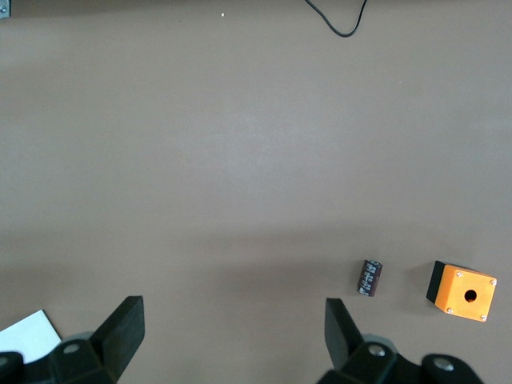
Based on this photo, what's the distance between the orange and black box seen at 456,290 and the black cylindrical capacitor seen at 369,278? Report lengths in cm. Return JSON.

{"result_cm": 14.3}

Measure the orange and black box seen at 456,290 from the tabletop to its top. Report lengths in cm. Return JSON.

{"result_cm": 6.3}

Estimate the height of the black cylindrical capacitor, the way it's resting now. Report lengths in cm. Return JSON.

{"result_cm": 2.7}

